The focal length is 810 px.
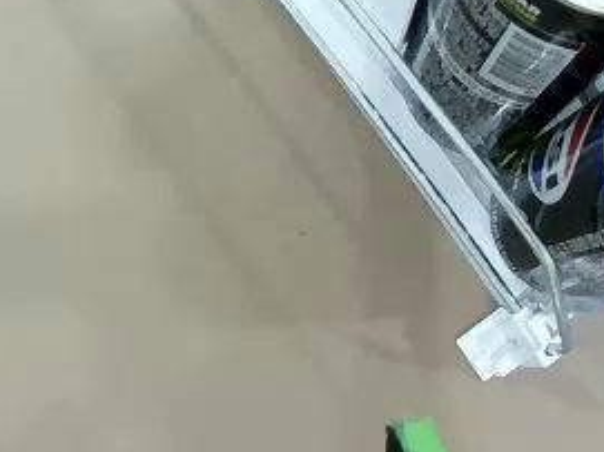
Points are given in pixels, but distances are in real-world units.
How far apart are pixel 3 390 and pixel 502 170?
180mm

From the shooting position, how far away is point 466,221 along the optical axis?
0.260 meters

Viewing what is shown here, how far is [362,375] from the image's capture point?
10.34 inches

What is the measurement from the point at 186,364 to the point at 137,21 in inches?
4.78

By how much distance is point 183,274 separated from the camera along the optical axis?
10.41 inches

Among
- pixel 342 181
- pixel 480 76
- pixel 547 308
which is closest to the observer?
pixel 480 76

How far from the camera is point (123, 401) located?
0.846ft

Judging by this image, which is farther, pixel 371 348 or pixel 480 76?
pixel 371 348

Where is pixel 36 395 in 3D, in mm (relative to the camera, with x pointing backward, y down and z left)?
(-257, 58, 88)

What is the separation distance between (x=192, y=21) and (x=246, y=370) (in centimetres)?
12.3

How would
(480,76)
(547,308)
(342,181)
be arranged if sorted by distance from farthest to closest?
(342,181)
(547,308)
(480,76)

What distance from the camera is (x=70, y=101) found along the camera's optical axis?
10.63 inches

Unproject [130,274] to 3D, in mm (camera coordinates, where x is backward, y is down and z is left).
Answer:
(-263, 17, 57)

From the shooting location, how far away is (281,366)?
0.262 meters

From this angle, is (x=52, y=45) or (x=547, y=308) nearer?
(x=547, y=308)

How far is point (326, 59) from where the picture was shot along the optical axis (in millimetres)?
266

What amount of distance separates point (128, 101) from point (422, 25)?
109 mm

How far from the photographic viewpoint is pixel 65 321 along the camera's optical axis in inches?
10.25

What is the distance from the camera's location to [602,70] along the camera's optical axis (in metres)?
0.176

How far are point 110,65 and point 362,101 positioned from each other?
0.291 feet

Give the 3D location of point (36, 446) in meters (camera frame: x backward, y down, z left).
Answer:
(-0.254, 0.076, 0.088)

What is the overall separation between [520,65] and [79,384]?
17.2 centimetres
